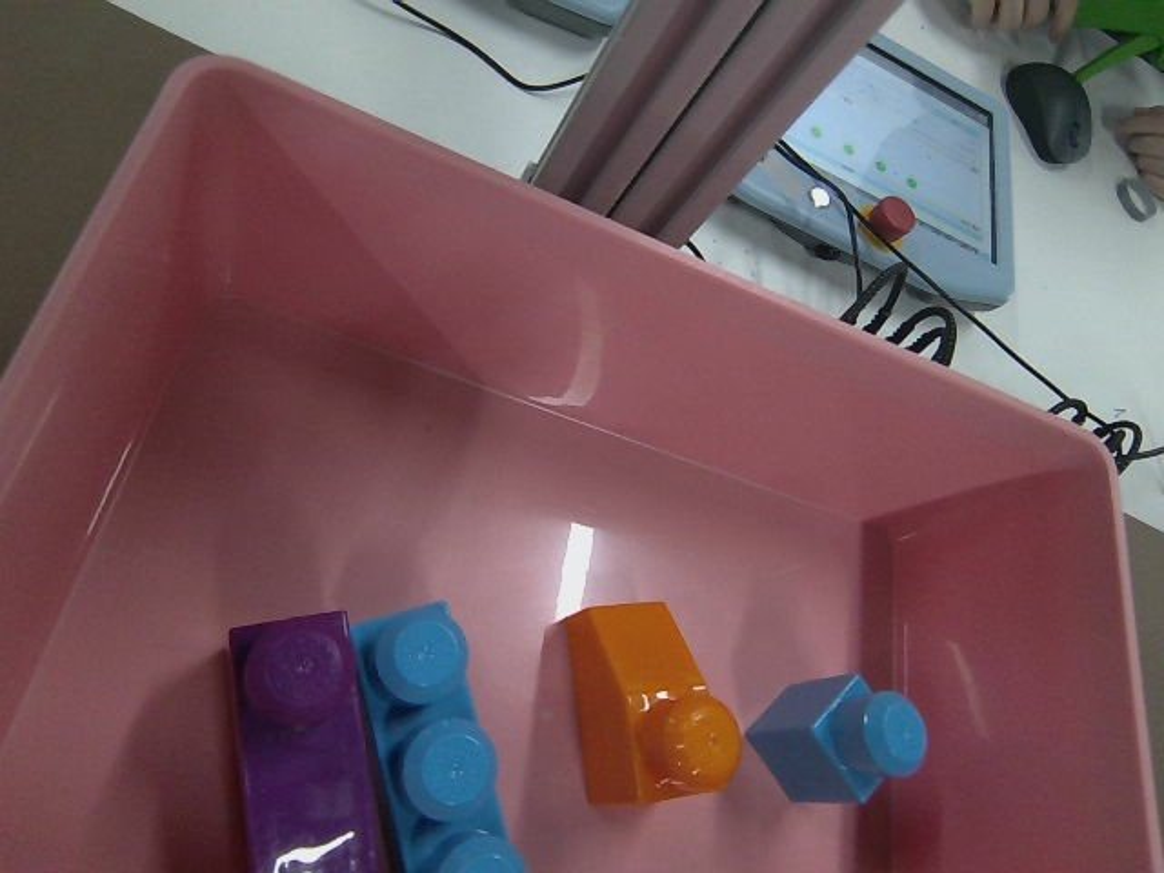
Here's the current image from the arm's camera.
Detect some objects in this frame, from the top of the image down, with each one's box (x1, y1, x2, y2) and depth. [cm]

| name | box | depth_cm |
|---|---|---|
| pink plastic bin | [0, 60, 1164, 873] | 30.0 |
| black computer mouse | [1006, 64, 1091, 164] | 74.5 |
| blue toy block | [351, 602, 526, 873] | 23.3 |
| orange toy block | [566, 602, 742, 804] | 25.4 |
| purple toy block | [229, 611, 389, 873] | 21.9 |
| blue toy block | [746, 675, 928, 802] | 28.2 |

